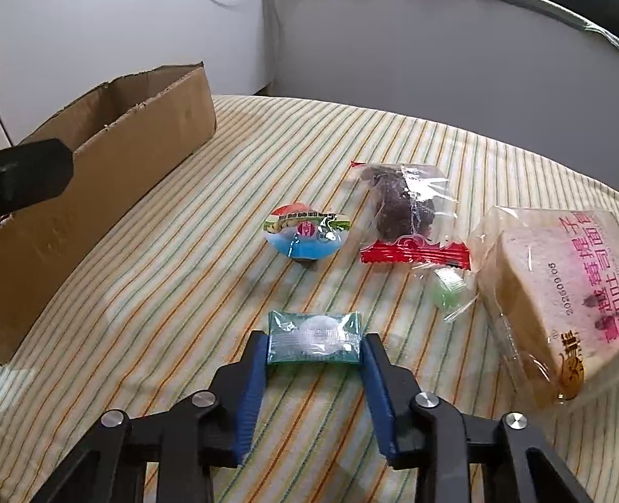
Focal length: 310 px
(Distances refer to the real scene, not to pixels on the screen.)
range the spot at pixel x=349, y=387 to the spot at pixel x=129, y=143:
17.9 centimeters
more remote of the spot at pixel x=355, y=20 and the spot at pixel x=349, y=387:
the spot at pixel x=355, y=20
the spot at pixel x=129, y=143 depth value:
15.7 centimeters
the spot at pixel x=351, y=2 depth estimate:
48.1 centimeters
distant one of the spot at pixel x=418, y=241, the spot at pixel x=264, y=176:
the spot at pixel x=264, y=176
